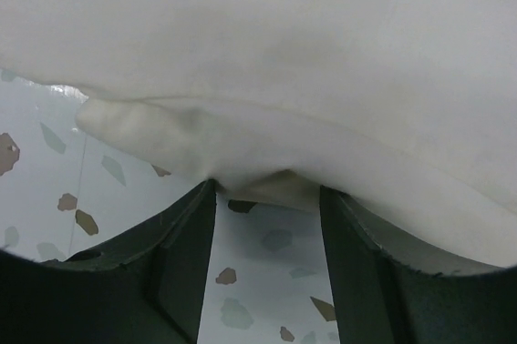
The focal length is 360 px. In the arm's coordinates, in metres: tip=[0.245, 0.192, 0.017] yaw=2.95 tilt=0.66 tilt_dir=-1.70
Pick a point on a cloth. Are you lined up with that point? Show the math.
Cloth: at (275, 60)
Going straight down, the gripper lands at: (266, 188)
Error right in the picture ≈ 0.004 m
Error up in the picture ≈ 0.053 m
Picture right, in the arm's axes = (cos(yaw), sin(yaw)) = (cos(2.95), sin(2.95)) = (-0.982, 0.190)
Picture up, in the arm's axes = (-sin(yaw), cos(yaw)) = (-0.190, -0.982)
Move = error right × picture right + error up × picture up = 0.004 × (-0.982, 0.190) + 0.053 × (-0.190, -0.982) = (-0.014, -0.051) m
New position = tip + move = (0.245, 0.192) + (-0.014, -0.051) = (0.231, 0.141) m
Distance to move = √((-0.014)² + (-0.051)²) = 0.053 m
Lined up (within 0.02 m)? 0.053 ≥ 0.02, so no
